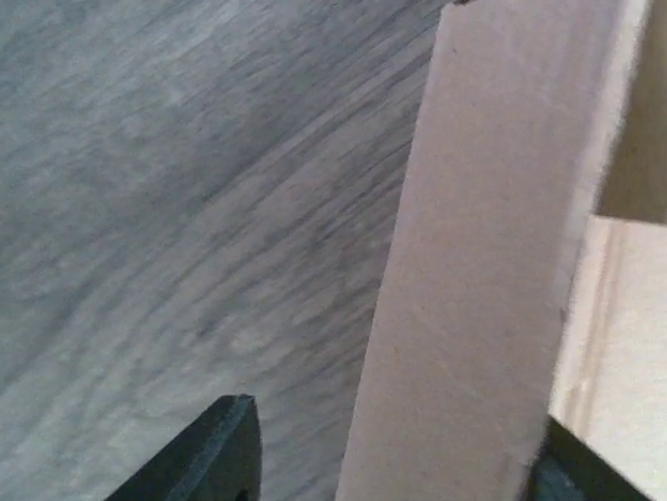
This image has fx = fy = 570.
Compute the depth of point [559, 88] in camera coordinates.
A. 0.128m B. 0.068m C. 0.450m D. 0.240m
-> B.
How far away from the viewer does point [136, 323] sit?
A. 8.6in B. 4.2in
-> A.
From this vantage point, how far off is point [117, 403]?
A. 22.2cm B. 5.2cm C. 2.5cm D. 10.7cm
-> A.
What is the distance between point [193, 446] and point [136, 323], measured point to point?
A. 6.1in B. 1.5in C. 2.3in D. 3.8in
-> A.
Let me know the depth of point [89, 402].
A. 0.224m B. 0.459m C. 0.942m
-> A.
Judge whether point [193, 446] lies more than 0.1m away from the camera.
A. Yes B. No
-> B.
